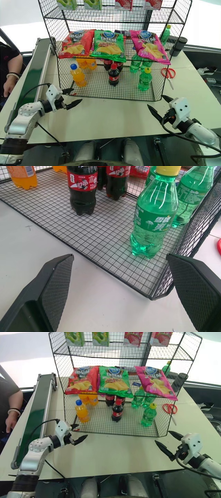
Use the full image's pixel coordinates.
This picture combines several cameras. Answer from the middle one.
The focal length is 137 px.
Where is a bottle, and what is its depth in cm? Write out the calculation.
Location: (155, 218)
Opposite edges: (135, 206), (175, 214)
Apparent size = √((175 - 135)² + (214 - 206)²) = 41 px
True size ≈ 5.8 cm
Depth = focal length · true size / apparent size = 137 · 5.8 / 41 = 19.4 cm
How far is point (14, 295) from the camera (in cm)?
20.1
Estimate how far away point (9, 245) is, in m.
0.258
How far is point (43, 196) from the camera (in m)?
0.377
